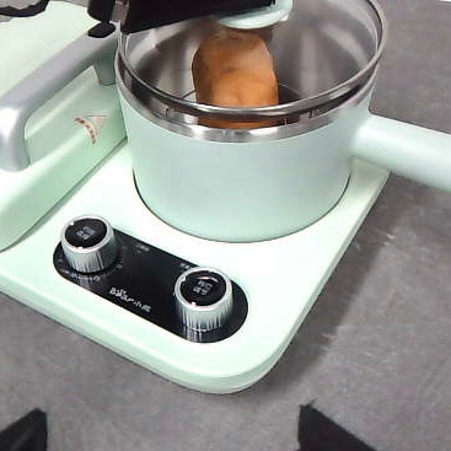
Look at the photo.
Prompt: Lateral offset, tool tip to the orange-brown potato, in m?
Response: 0.037 m right

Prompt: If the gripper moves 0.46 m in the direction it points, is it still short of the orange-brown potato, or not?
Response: no

